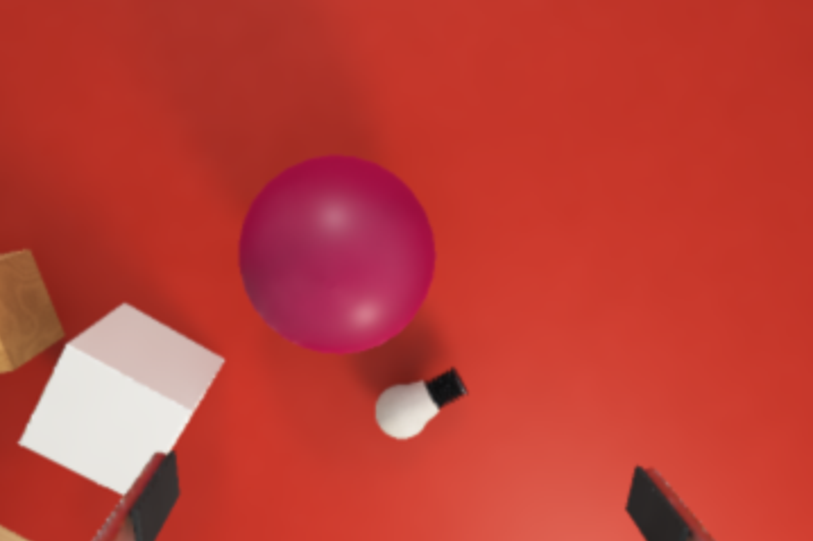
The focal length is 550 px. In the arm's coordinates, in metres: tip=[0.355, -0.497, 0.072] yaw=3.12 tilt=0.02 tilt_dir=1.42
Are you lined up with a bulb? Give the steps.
Bulb: at (417, 404)
Going straight down, the gripper lands at: (394, 333)
Error right in the image ≈ 0.012 m
Error up in the image ≈ -0.038 m
Image right, in the arm's axes = (cos(yaw), sin(yaw)) = (cos(3.12), sin(3.12)) = (-1.000, 0.022)
Image up, in the arm's axes = (-sin(yaw), cos(yaw)) = (-0.022, -1.000)
Move = error right · image right + error up · image up = 0.012 · (-1.000, 0.022) + (-0.038) · (-0.022, -1.000) = (-0.011, 0.038) m
Goal = tip + move = (0.355, -0.497) + (-0.011, 0.038) = (0.344, -0.459) m
Length of the move = √((-0.011)² + 0.038²) = 0.040 m
Lined up (within 0.02 m)? 0.040 ≥ 0.02, so no
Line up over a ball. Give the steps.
Ball: at (336, 254)
Going straight down, the gripper lands at: (394, 333)
Error right in the image ≈ -0.019 m
Error up in the image ≈ 0.035 m
Image right, in the arm's axes = (cos(yaw), sin(yaw)) = (cos(3.12), sin(3.12)) = (-1.000, 0.022)
Image up, in the arm's axes = (-sin(yaw), cos(yaw)) = (-0.022, -1.000)
Move = error right · image right + error up · image up = -0.019 · (-1.000, 0.022) + 0.035 · (-0.022, -1.000) = (0.018, -0.035) m
Goal = tip + move = (0.355, -0.497) + (0.018, -0.035) = (0.373, -0.532) m
Length of the move = √(0.018² + (-0.035)²) = 0.039 m
Lined up before moving (within 0.02 m)? 0.039 ≥ 0.02, so no
